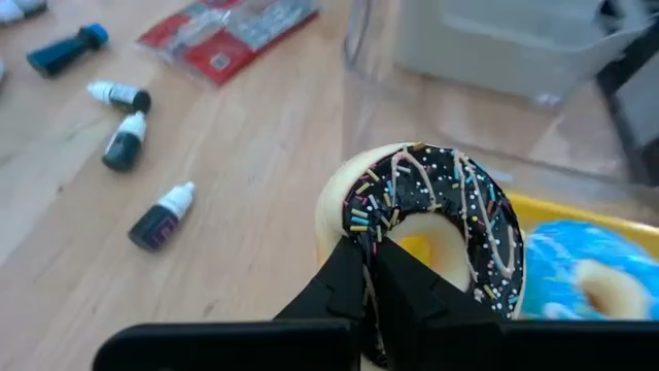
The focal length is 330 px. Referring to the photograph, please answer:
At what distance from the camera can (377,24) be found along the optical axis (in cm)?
37.7

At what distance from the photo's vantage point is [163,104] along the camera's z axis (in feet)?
0.90

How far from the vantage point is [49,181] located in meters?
0.23

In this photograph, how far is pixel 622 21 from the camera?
0.28 meters

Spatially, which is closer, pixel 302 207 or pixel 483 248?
pixel 483 248

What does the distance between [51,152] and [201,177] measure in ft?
0.36

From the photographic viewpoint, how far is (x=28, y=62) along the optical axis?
287 millimetres

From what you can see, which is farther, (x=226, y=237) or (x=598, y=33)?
(x=598, y=33)

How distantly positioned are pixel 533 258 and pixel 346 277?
0.12 m

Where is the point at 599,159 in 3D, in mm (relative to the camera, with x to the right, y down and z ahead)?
(238, -26, 293)

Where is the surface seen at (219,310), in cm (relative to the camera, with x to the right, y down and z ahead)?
(-6.5, 7.0, 19.2)

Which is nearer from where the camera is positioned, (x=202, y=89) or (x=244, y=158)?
(x=244, y=158)

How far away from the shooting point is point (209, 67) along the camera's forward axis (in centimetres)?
29.1

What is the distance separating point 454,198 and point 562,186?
0.22 metres

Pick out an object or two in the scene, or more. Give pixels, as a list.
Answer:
- blue iced doughnut (577, 283)

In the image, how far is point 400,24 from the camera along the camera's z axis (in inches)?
11.82

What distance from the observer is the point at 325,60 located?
1.083ft

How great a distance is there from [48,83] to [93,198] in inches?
5.20
